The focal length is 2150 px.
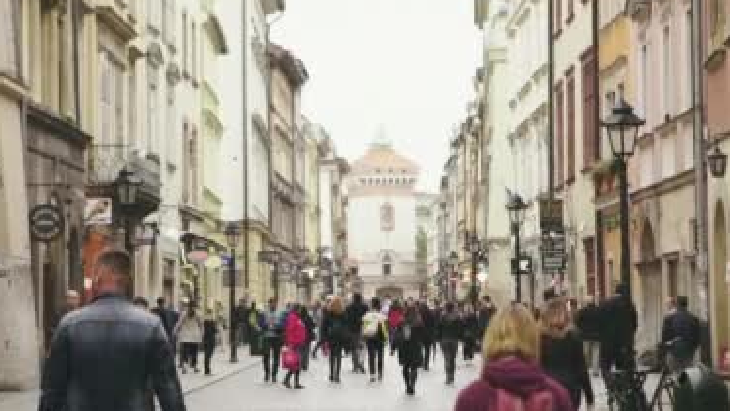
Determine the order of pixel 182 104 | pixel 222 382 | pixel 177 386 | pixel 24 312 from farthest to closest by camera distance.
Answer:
pixel 182 104, pixel 222 382, pixel 24 312, pixel 177 386

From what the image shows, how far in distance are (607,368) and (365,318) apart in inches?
791

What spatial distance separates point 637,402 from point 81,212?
21684 millimetres

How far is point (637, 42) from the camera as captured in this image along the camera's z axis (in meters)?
44.6

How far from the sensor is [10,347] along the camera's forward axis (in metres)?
33.8

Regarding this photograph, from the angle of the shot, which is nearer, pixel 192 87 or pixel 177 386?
pixel 177 386

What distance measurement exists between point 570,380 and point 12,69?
19.2 metres

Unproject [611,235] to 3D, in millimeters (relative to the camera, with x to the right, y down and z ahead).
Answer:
(5653, 695, 49278)

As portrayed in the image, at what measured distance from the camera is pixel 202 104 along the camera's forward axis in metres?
71.9

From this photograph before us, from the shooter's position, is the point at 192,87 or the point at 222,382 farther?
the point at 192,87

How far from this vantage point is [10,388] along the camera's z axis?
3394cm

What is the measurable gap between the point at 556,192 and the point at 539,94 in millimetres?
7632

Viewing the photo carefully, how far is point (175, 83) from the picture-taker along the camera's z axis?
62.3 metres

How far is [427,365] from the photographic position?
51.1 metres

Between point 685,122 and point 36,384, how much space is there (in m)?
12.3

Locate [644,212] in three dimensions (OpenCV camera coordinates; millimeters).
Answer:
(5687, 139, 43671)

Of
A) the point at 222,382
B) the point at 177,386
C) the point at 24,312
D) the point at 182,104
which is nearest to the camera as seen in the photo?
the point at 177,386

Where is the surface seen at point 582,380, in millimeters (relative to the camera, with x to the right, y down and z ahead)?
(1654, 1333, 16392)

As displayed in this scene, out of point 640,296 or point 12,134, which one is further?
point 640,296

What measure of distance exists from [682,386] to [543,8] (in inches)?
1983

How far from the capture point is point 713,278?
35911 mm

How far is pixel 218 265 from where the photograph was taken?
198 feet

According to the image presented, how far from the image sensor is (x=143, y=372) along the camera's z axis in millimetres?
10128
